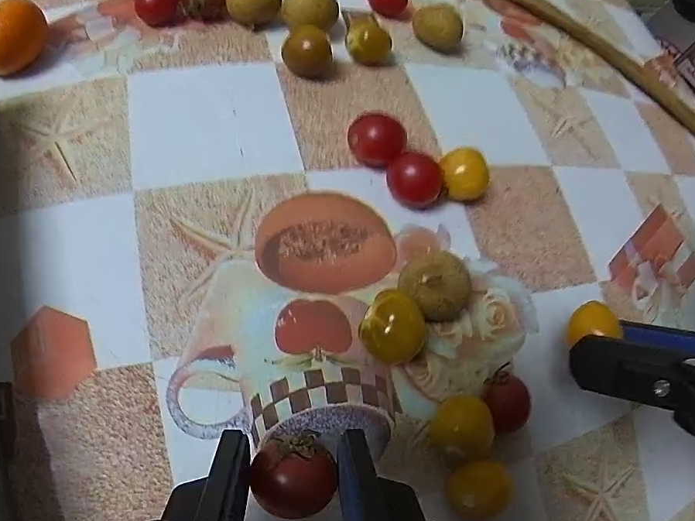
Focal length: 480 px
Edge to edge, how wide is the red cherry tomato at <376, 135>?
22 mm
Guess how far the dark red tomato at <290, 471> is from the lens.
114 mm
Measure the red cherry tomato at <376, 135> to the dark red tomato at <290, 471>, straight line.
125 mm
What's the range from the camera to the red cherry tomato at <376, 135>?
170 mm
